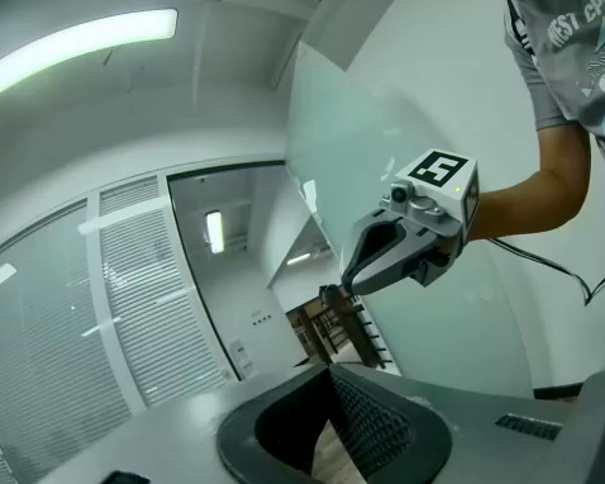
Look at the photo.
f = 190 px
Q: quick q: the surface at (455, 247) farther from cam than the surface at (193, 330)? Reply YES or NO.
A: NO
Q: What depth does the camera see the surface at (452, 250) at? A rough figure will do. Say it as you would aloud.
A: one hundred seventy-three millimetres
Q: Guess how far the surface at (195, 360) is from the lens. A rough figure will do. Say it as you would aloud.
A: eight hundred four millimetres
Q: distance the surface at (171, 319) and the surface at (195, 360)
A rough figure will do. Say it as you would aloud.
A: two hundred forty-five millimetres
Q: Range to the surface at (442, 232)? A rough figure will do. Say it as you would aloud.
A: one hundred sixty-three millimetres
